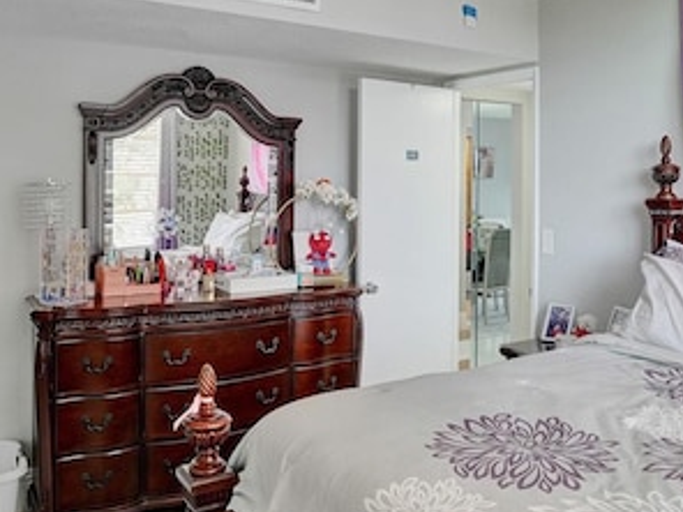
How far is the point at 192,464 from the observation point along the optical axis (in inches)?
79.1

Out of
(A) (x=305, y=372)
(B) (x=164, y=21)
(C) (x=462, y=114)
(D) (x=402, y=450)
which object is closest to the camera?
(D) (x=402, y=450)

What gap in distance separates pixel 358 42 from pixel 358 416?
1991 mm

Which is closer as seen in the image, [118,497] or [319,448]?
[319,448]

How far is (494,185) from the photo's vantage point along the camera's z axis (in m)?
5.60

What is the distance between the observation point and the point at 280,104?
383 cm

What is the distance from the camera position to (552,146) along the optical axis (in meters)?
3.57

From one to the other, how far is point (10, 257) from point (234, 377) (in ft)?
3.66

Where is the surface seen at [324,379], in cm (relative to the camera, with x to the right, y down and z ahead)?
(-7, 59, 360)

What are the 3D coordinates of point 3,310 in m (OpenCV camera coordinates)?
(-1.47, 0.22, 3.33)

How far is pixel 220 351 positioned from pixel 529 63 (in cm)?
213

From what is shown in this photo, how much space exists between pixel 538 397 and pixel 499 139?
12.9ft

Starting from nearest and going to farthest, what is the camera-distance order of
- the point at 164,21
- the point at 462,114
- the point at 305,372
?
the point at 164,21, the point at 305,372, the point at 462,114

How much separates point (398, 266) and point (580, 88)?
1.42 m

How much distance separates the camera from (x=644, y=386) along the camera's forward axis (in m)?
2.09

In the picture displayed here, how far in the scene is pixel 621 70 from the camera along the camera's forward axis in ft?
10.4

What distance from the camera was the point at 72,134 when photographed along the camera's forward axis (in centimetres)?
336

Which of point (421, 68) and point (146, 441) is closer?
point (146, 441)

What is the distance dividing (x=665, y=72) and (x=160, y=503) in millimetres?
2860

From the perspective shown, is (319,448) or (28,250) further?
(28,250)

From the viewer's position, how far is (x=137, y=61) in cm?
343

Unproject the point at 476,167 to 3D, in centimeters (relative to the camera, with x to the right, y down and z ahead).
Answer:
(97, -64, 498)

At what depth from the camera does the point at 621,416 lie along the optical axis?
182 cm
